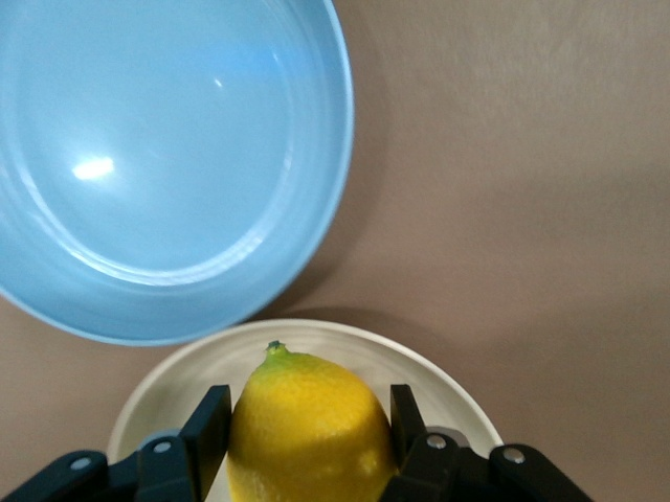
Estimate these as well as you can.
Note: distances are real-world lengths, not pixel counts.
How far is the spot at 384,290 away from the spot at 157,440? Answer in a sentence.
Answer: The direct distance between the spot at 384,290 and the spot at 157,440 works out to 0.108 metres.
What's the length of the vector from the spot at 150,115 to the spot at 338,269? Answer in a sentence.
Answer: As the crow flies, the spot at 150,115 to the spot at 338,269 is 0.111 metres.
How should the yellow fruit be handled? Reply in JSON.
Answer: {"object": "lemon", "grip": "gentle, from both sides", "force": "low to moderate", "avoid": "squeezing hard enough to bruise it"}
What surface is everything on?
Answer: A plain brown surface
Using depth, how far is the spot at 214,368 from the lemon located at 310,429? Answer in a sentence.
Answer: Going straight from the spot at 214,368 to the lemon located at 310,429 covers 0.083 metres.
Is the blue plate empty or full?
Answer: The part of the blue plate in view is empty.
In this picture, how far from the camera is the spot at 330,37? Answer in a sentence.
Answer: The spot at 330,37 has a depth from the camera of 0.153 metres.
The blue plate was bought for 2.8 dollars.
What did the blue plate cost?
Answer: 2.8 dollars
